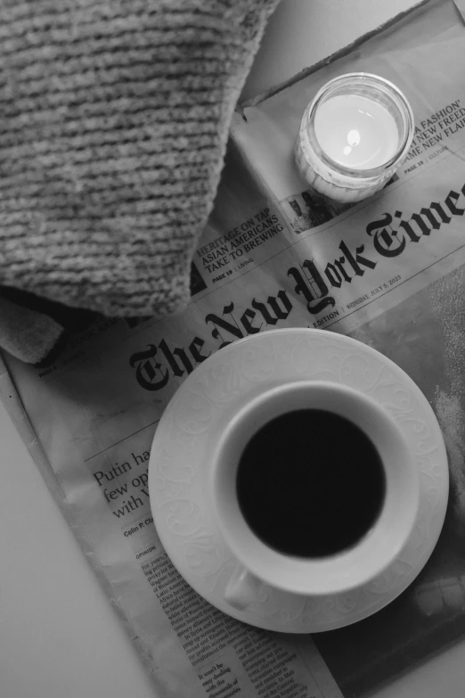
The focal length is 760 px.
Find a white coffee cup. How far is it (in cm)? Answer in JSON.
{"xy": [326, 566], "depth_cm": 34.0}
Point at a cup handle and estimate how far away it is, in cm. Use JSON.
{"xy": [241, 588], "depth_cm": 32.9}
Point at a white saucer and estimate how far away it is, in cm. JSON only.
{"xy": [202, 435], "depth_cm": 35.9}
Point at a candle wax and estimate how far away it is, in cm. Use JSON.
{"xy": [355, 131], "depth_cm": 38.6}
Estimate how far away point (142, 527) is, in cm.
37.8
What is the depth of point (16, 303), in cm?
34.1
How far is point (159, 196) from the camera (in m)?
0.308
